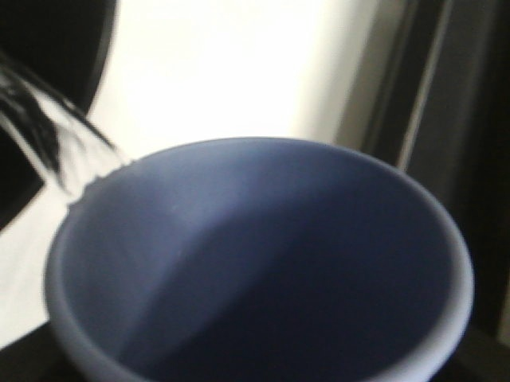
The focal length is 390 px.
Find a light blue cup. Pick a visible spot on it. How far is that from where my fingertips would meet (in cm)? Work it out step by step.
Where the fingertips would meet: at (260, 288), depth ≈ 11.7 cm
Light blue cup: at (245, 259), depth ≈ 13.0 cm
Forward = object depth − fingertip depth = 13.0 − 11.7 = 1.3 cm
Right of the fingertips ≈ -0.5 cm
Down from the fingertips ≈ -0.6 cm
Total distance = √(forward² + right² + down²) = √(1.3² + (-0.5)² + (-0.6)²) = 1.5 cm
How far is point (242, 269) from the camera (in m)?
0.131
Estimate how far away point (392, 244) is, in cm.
10.3
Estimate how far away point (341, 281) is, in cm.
11.6
